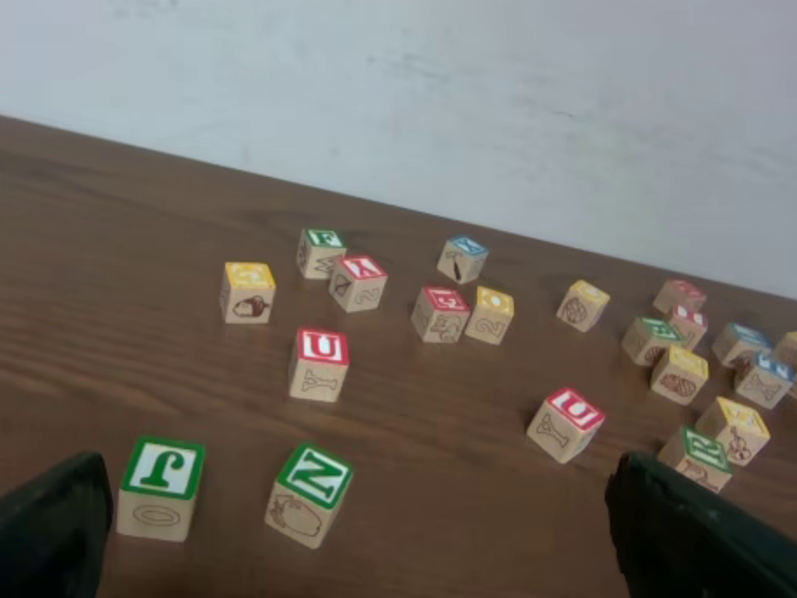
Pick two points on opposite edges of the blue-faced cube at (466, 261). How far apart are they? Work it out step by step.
Physical span: about 3.7 cm
Endpoints: (444, 250), (481, 269)
Span in the image = sqrt((481 - 444)^2 + (269 - 250)^2) = 42 px
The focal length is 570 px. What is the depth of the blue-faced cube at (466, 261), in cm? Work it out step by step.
Depth = focal length * physical span / span in the image = 570 * 3.7 / 42 = 50.2 cm
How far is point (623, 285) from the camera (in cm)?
60.2
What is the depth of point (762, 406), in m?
0.467
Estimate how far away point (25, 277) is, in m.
0.370
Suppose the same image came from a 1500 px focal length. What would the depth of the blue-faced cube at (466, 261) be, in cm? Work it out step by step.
Depth = focal length * physical span / span in the image = 1500 * 3.7 / 42 = 132.1 cm
